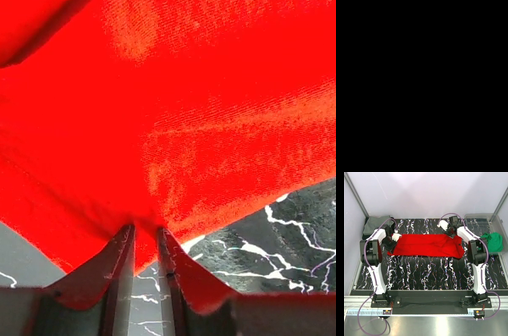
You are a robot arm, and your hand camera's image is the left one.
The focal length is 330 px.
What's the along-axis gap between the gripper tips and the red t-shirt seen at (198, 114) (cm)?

The red t-shirt seen at (198, 114): 1.3 centimetres.

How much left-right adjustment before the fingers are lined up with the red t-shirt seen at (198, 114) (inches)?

Approximately 0.7 inches to the right.

